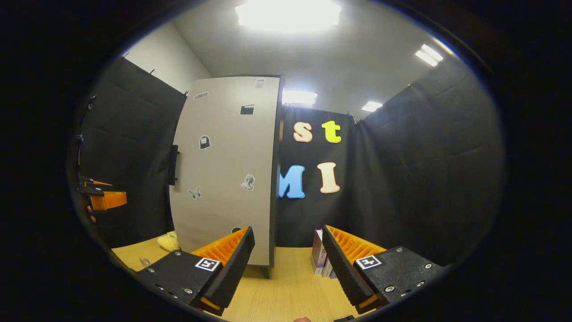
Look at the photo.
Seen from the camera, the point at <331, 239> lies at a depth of 0.115 m.
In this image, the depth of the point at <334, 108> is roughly 2.733 m.
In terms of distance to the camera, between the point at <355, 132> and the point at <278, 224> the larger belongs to the point at <355, 132>.
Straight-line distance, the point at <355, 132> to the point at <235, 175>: 1.246 m.
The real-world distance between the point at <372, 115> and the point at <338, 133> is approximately 0.396 m.
